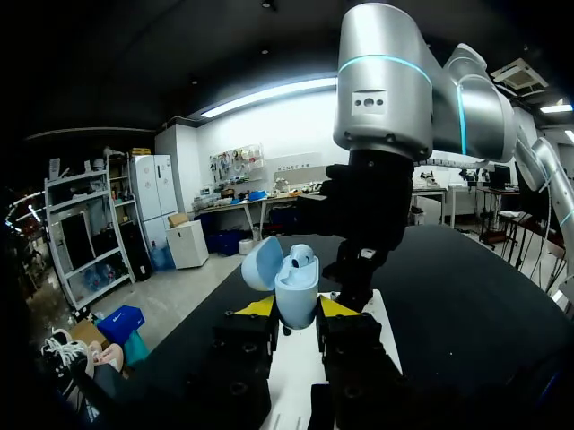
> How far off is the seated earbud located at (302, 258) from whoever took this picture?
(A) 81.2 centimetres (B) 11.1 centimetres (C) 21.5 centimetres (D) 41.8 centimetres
(B) 11.1 centimetres
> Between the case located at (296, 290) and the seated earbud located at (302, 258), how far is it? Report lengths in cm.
2.4 centimetres
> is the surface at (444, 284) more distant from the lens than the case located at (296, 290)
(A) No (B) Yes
(B) Yes
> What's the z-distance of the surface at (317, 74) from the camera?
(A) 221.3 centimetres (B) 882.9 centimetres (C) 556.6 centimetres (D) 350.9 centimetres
(A) 221.3 centimetres
